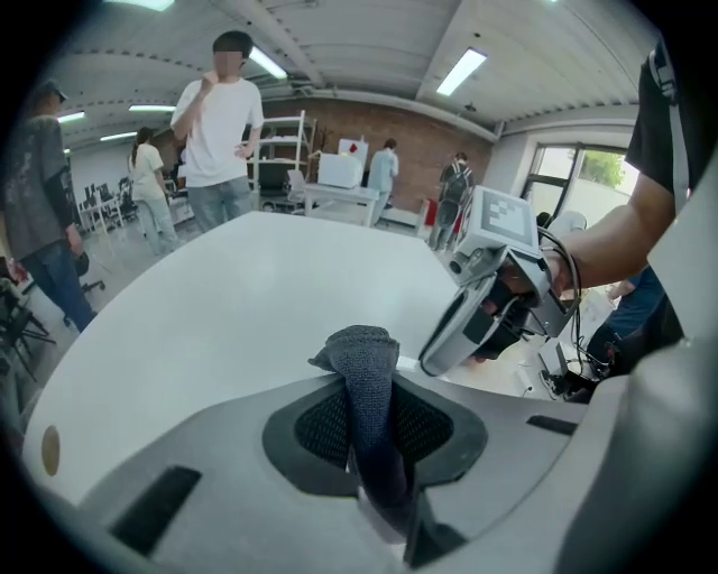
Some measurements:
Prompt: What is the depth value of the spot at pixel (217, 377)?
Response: 12.7 cm

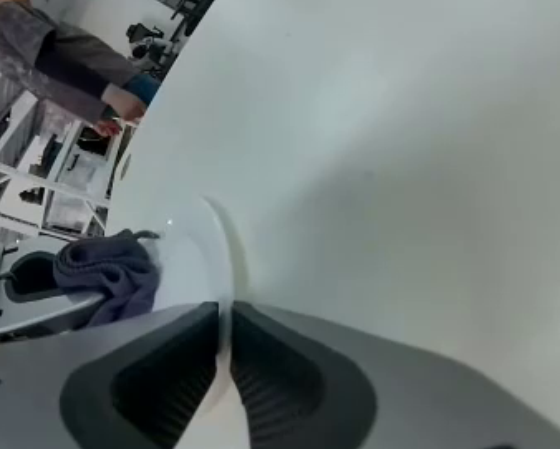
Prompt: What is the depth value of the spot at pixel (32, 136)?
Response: 160.1 cm

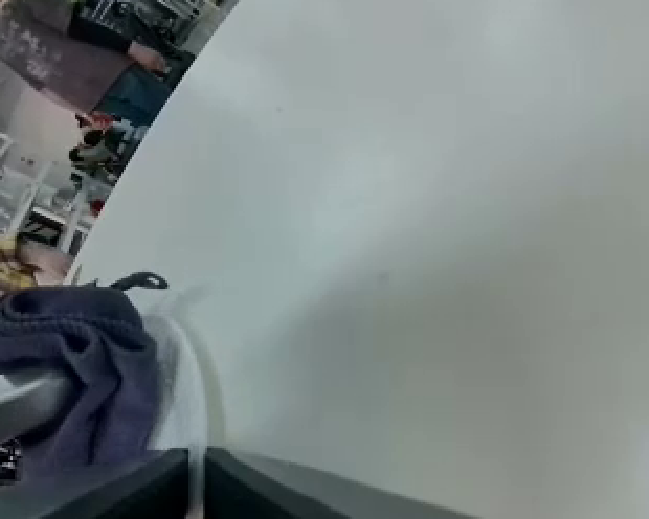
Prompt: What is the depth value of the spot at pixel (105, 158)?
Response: 269.0 cm

